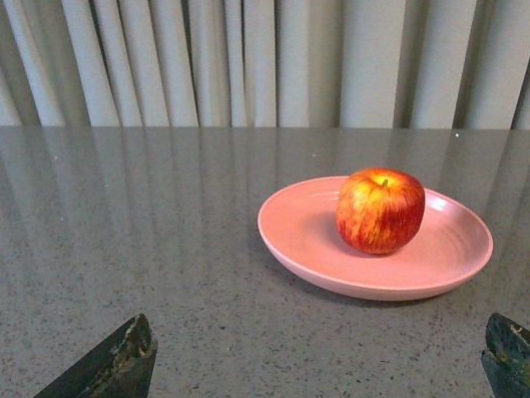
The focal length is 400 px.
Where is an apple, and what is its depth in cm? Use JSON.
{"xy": [379, 210], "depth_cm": 30.2}
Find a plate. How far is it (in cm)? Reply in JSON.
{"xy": [305, 241], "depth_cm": 35.3}
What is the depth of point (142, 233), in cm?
37.5
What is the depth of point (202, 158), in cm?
56.6
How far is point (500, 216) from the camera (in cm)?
41.4
